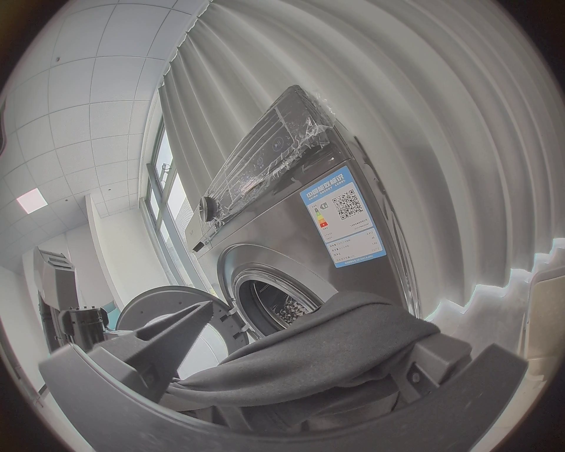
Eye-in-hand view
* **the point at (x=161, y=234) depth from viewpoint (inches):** 117.5
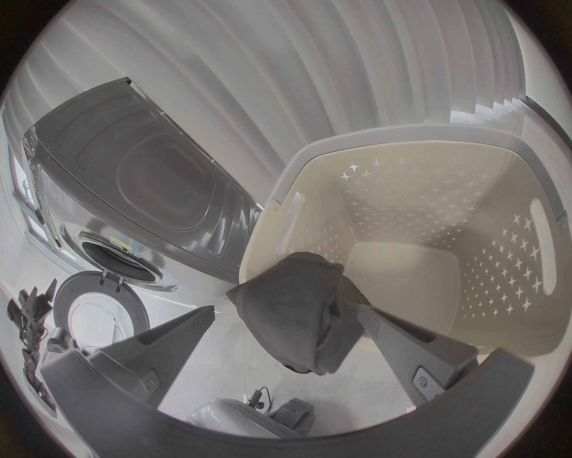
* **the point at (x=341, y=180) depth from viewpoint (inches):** 11.1
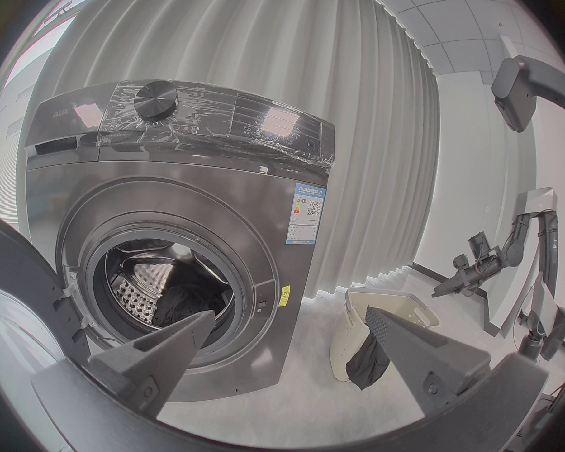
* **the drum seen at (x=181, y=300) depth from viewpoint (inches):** 17.1
